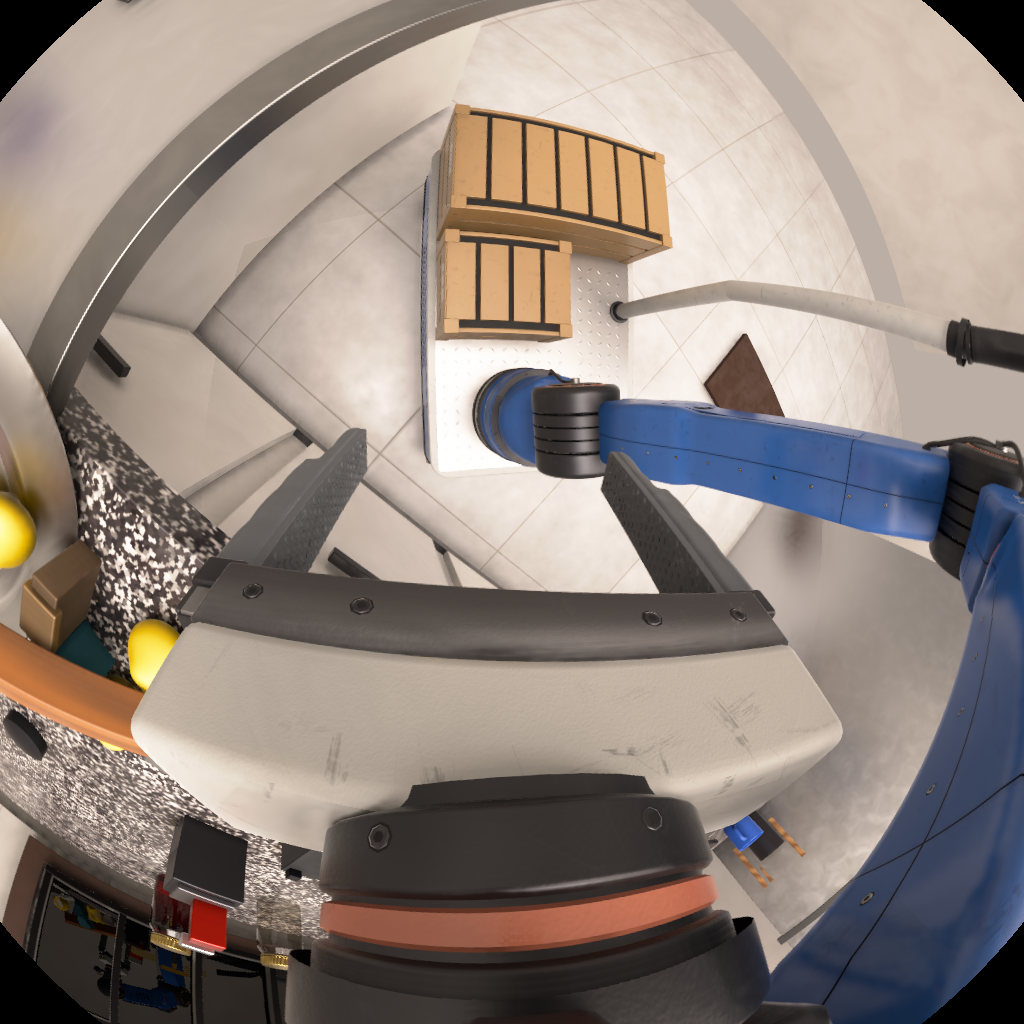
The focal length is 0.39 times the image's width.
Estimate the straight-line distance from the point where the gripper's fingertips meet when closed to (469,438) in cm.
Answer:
71.2

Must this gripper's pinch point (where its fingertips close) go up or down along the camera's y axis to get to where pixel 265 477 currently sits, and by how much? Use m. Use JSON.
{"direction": "up", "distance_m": 0.034}

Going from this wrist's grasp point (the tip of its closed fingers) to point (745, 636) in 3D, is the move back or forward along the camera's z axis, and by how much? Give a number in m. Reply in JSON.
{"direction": "back", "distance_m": 0.132}

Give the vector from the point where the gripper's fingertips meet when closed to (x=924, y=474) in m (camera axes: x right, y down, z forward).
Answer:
(0.373, -0.005, 0.003)

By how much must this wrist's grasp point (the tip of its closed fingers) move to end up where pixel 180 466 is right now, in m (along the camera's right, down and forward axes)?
(-0.389, -0.027, 0.153)

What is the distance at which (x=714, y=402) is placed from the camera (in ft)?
4.615

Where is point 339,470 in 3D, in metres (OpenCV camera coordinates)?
(-0.072, -0.017, 0.154)

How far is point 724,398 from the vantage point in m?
1.398

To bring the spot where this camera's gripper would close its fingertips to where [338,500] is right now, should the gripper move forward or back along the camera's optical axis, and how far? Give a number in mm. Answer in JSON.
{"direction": "back", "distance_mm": 51}

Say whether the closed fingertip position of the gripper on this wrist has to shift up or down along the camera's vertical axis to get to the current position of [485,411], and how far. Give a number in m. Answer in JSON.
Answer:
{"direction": "up", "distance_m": 0.171}

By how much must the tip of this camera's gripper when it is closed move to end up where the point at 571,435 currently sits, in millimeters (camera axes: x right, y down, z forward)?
(97, -81, 346)

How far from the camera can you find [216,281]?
690mm

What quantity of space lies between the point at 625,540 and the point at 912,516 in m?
1.255

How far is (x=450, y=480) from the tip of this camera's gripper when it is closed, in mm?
1002

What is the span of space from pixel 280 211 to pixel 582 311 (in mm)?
838

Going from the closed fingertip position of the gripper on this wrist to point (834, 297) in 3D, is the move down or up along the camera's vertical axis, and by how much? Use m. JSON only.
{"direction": "up", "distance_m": 0.272}

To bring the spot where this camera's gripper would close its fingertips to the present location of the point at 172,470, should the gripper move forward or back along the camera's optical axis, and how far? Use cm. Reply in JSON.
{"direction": "forward", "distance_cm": 13.3}

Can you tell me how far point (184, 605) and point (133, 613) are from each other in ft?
0.767

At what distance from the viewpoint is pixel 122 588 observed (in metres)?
0.179

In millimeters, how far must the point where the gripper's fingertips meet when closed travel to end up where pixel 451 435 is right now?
704
